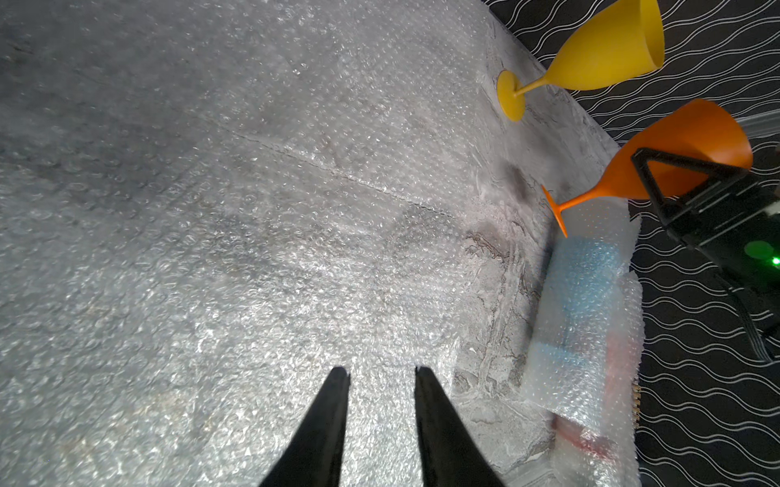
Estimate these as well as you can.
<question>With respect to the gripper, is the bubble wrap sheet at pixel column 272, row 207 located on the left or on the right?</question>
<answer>left</answer>
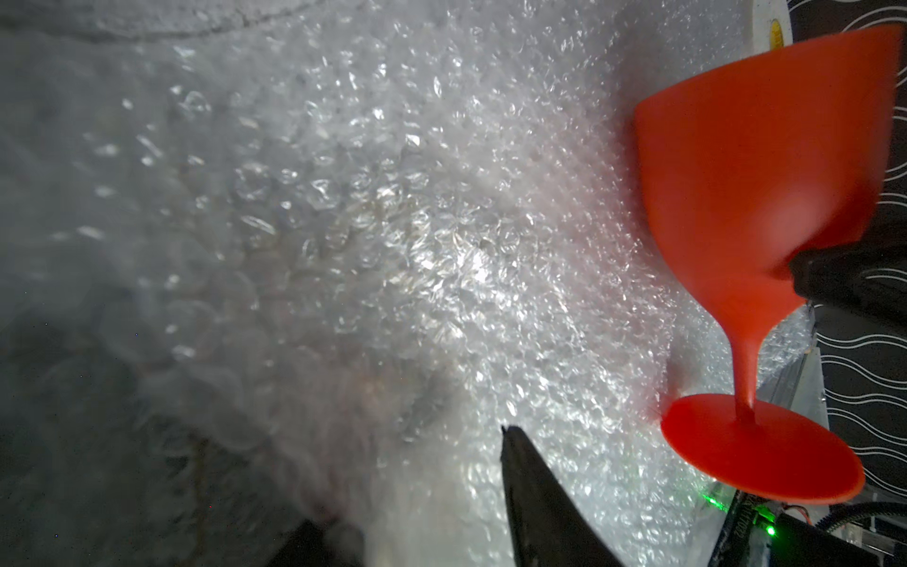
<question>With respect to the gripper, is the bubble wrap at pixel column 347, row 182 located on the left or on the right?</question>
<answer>left</answer>
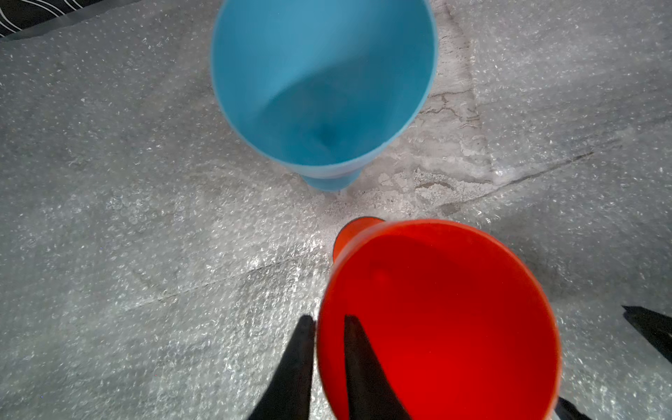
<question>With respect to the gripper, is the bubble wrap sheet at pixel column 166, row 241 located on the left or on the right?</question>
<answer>left</answer>
